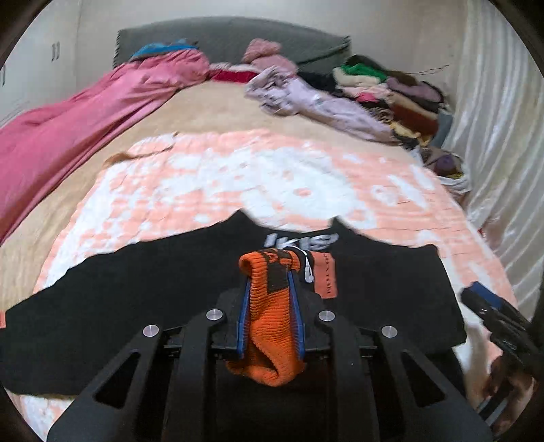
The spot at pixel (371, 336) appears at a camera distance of 6.4 centimeters.
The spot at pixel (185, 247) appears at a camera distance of 21.1 centimeters.
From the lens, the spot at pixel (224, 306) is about 8.3 centimeters away.
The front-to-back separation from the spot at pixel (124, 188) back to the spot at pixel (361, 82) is 91.3 centimeters.
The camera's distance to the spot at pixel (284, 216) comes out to 30.1 centimeters.
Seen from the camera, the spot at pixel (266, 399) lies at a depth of 12.7 centimeters.
